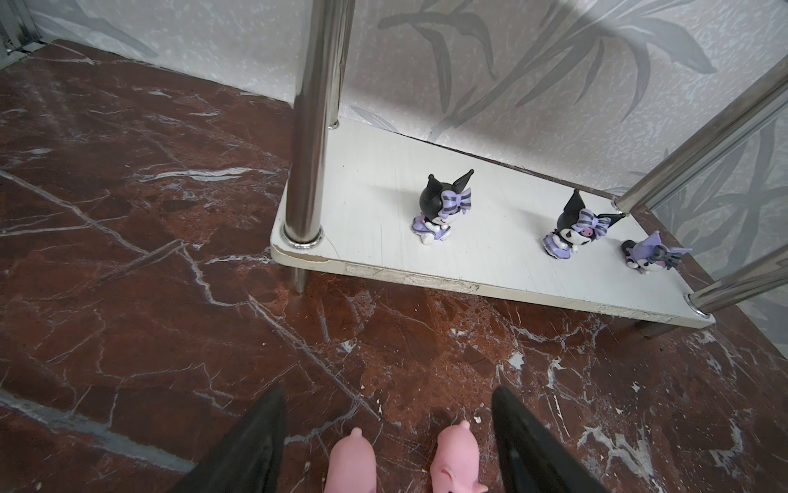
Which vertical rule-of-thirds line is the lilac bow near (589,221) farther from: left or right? left
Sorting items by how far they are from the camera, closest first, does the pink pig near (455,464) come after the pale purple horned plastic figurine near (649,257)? no
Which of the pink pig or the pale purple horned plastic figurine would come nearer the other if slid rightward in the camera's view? the pink pig
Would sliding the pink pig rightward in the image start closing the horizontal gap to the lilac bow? yes
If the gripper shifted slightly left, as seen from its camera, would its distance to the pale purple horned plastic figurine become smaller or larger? larger
